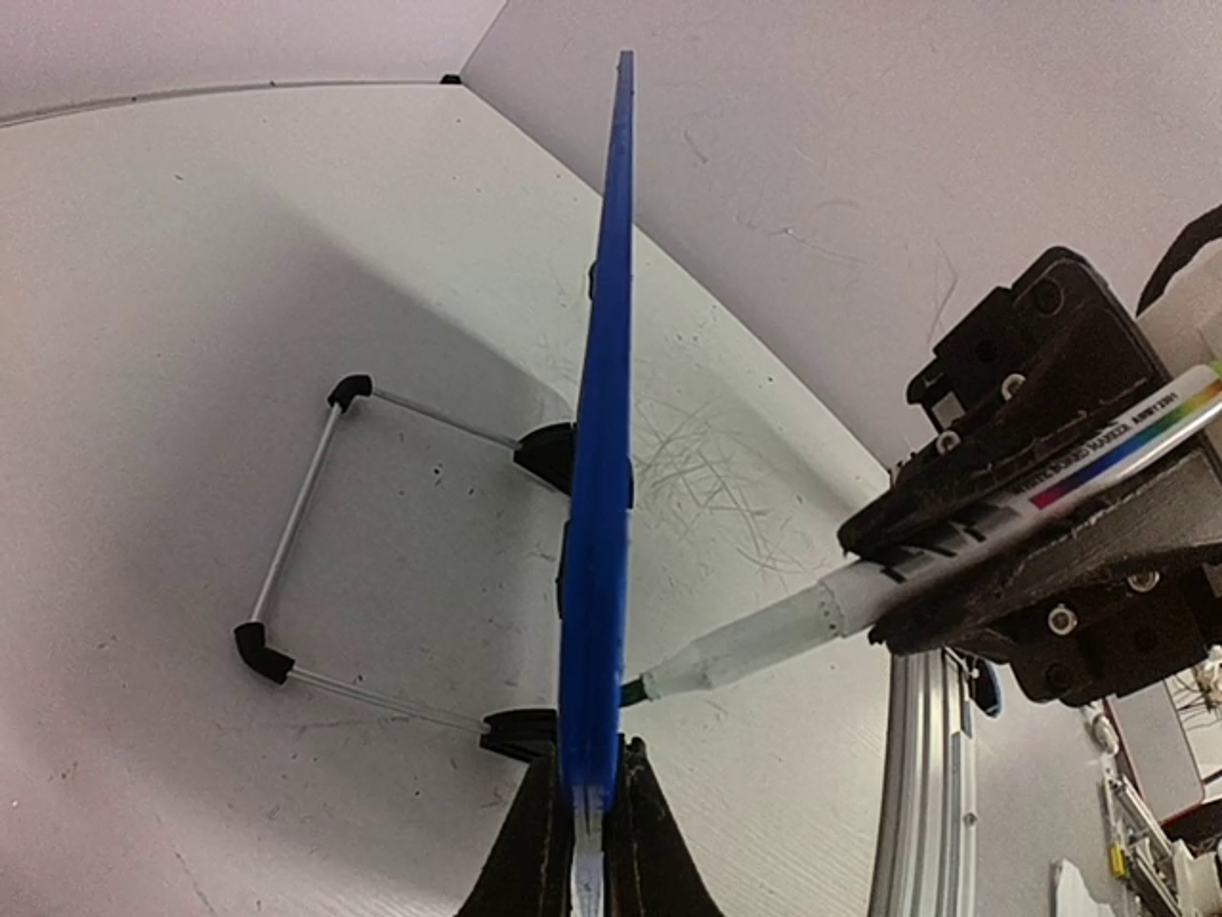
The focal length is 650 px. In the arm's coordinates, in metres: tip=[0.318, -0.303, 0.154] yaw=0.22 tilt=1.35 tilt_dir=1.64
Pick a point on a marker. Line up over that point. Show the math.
Marker: pixel (863, 591)
Going straight down, the gripper lands at: (349, 880)
Gap right in the picture ≈ 0.013 m
Gap up in the picture ≈ 0.013 m
Picture right, in the arm's axes = (cos(yaw), sin(yaw)) = (cos(0.22), sin(0.22)) = (0.976, 0.218)
Picture up, in the arm's axes = (-sin(yaw), cos(yaw)) = (-0.218, 0.976)
Move = gap right × picture right + gap up × picture up = 0.013 × (0.976, 0.218) + 0.013 × (-0.218, 0.976) = (0.010, 0.016) m
New position = tip + move = (0.318, -0.303) + (0.010, 0.016) = (0.328, -0.287) m
Distance to move = √(0.010² + 0.016²) = 0.019 m
Lined up before the move (within 0.02 m)? 0.019 < 0.02, so yes
